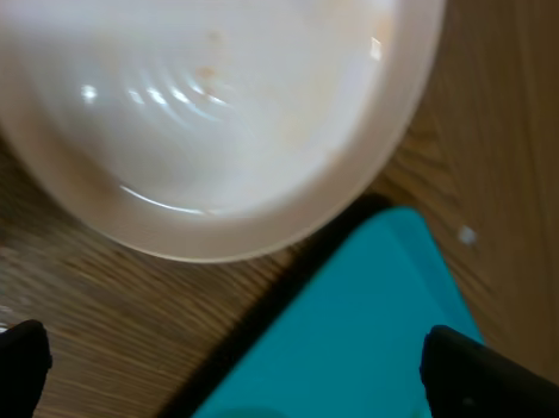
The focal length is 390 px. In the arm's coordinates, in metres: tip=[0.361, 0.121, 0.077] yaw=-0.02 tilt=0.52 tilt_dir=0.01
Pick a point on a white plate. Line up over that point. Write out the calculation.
White plate: at (198, 108)
Spot straight below the gripper: (140, 220)
Error right in the picture ≈ 0.031 m
Error up in the picture ≈ 0.040 m
Picture right, in the arm's axes = (cos(yaw), sin(yaw)) = (cos(-0.02), sin(-0.02)) = (1.000, -0.020)
Picture up, in the arm's axes = (-sin(yaw), cos(yaw)) = (0.020, 1.000)
Move = error right * picture right + error up * picture up = 0.031 * (1.000, -0.020) + 0.040 * (0.020, 1.000) = (0.032, 0.039) m
Target = tip + move = (0.361, 0.121) + (0.032, 0.039) = (0.393, 0.160) m
Distance to move = sqrt(0.032^2 + 0.039^2) = 0.050 m
Lined up before the move (within 0.02 m)? 0.050 >= 0.02, so no
